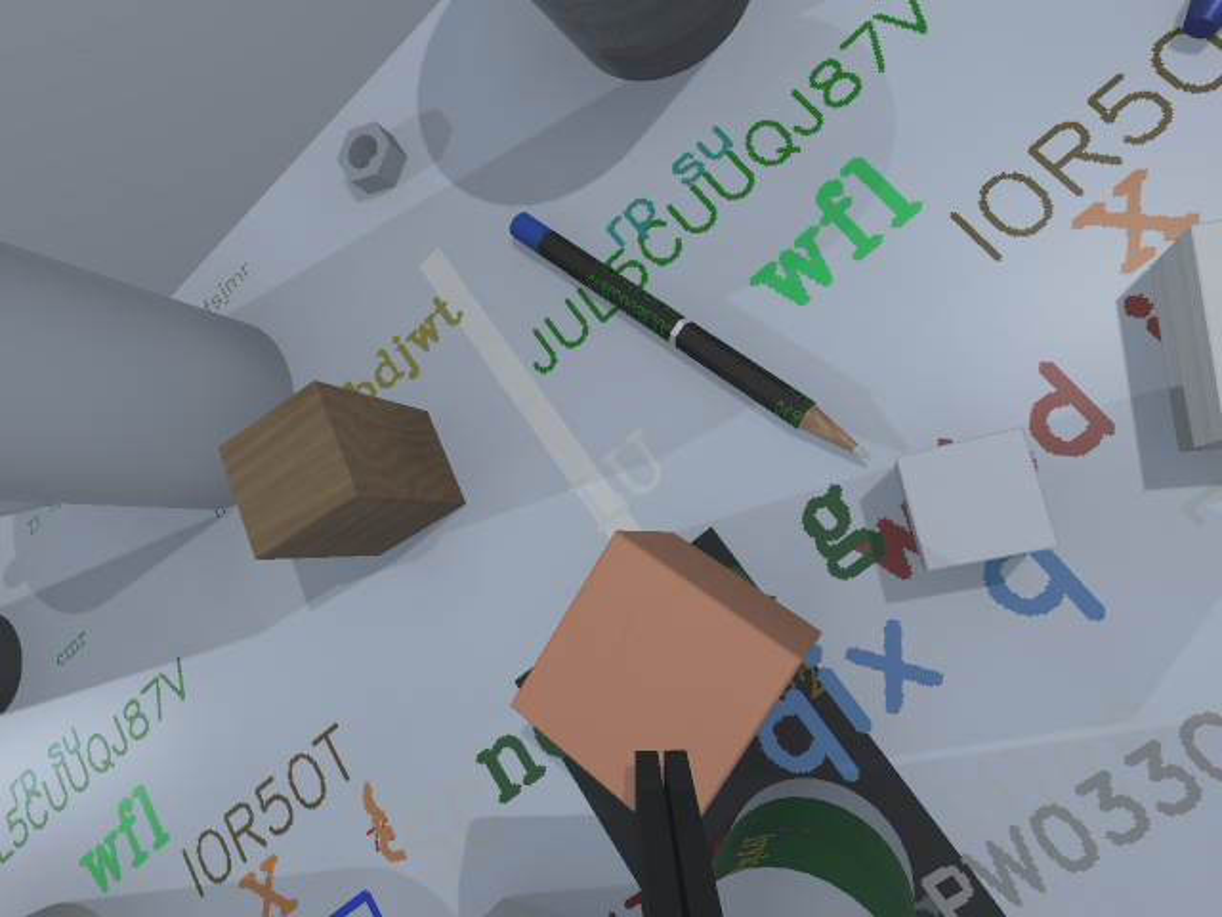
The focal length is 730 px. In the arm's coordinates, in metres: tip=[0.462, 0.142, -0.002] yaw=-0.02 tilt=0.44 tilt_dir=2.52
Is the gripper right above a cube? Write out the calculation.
Cube: pixel (663, 663)
Spot straight below the gripper: (690, 750)
Error right in the picture ≈ -0.005 m
Error up in the picture ≈ 0.017 m
Picture right, in the arm's axes = (cos(yaw), sin(yaw)) = (cos(-0.02), sin(-0.02)) = (1.000, -0.020)
Picture up, in the arm's axes = (-sin(yaw), cos(yaw)) = (0.020, 1.000)
Move = error right × picture right + error up × picture up = -0.005 × (1.000, -0.020) + 0.017 × (0.020, 1.000) = (-0.005, 0.017) m
Goal = tip + move = (0.462, 0.142) + (-0.005, 0.017) = (0.457, 0.159) m
Distance to move = √((-0.005)² + 0.017²) = 0.018 m
Lined up (within 0.02 m)? 0.018 < 0.02, so yes
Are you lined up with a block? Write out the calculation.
Block: pixel (974, 501)
Spot straight below the gripper: (690, 750)
Error right in the picture ≈ 0.060 m
Error up in the picture ≈ 0.051 m
Picture right, in the arm's axes = (cos(yaw), sin(yaw)) = (cos(-0.02), sin(-0.02)) = (1.000, -0.020)
Picture up, in the arm's axes = (-sin(yaw), cos(yaw)) = (0.020, 1.000)
Move = error right × picture right + error up × picture up = 0.060 × (1.000, -0.020) + 0.051 × (0.020, 1.000) = (0.061, 0.050) m
Goal = tip + move = (0.462, 0.142) + (0.061, 0.050) = (0.523, 0.192) m
Distance to move = √(0.061² + 0.050²) = 0.079 m
Lined up (within 0.02 m)? 0.079 ≥ 0.02, so no
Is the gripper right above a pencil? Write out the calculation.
Pencil: pixel (682, 333)
Spot straight below the gripper: (690, 750)
Error right in the picture ≈ -0.010 m
Error up in the picture ≈ 0.102 m
Picture right, in the arm's axes = (cos(yaw), sin(yaw)) = (cos(-0.02), sin(-0.02)) = (1.000, -0.020)
Picture up, in the arm's axes = (-sin(yaw), cos(yaw)) = (0.020, 1.000)
Move = error right × picture right + error up × picture up = -0.010 × (1.000, -0.020) + 0.102 × (0.020, 1.000) = (-0.008, 0.102) m
Goal = tip + move = (0.462, 0.142) + (-0.008, 0.102) = (0.454, 0.244) m
Distance to move = √((-0.008)² + 0.102²) = 0.102 m
Lined up (within 0.02 m)? 0.102 ≥ 0.02, so no
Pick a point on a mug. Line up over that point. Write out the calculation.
Mug: pixel (121, 390)
Spot straight below the gripper: (690, 750)
Error right in the picture ≈ -0.157 m
Error up in the picture ≈ 0.087 m
Picture right, in the arm's axes = (cos(yaw), sin(yaw)) = (cos(-0.02), sin(-0.02)) = (1.000, -0.020)
Picture up, in the arm's axes = (-sin(yaw), cos(yaw)) = (0.020, 1.000)
Move = error right × picture right + error up × picture up = -0.157 × (1.000, -0.020) + 0.087 × (0.020, 1.000) = (-0.155, 0.090) m
Goal = tip + move = (0.462, 0.142) + (-0.155, 0.090) = (0.307, 0.232) m
Distance to move = √((-0.155)² + 0.090²) = 0.179 m
Already lined up (within 0.02 m)? 0.179 ≥ 0.02, so no
